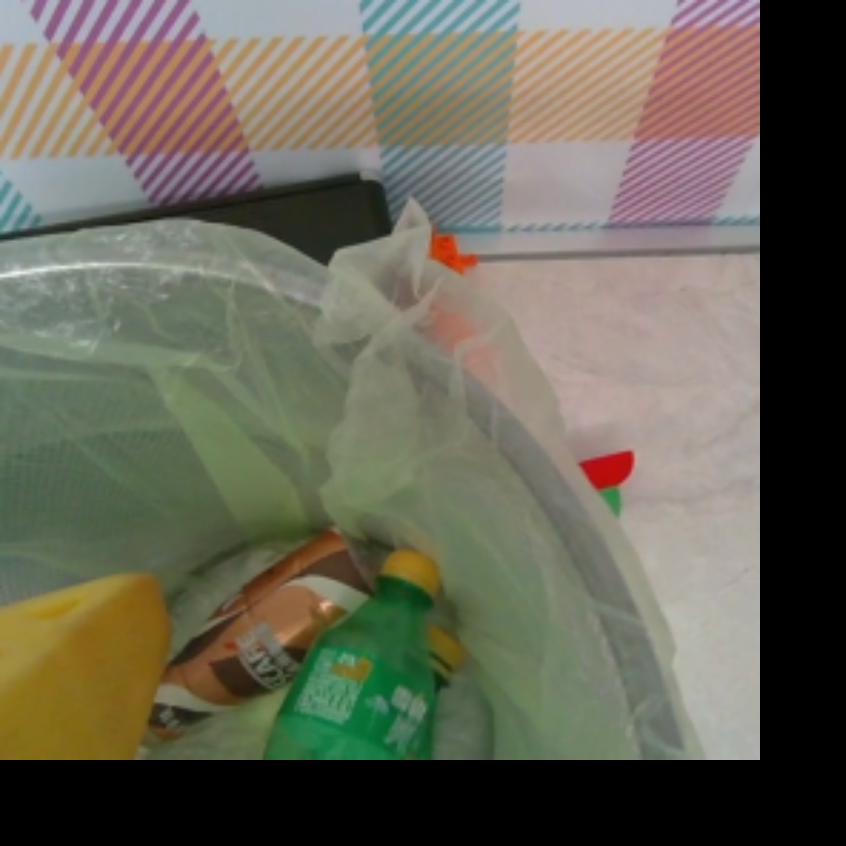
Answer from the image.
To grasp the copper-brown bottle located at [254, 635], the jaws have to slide left.
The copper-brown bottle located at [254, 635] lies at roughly 33.3 cm from the camera.
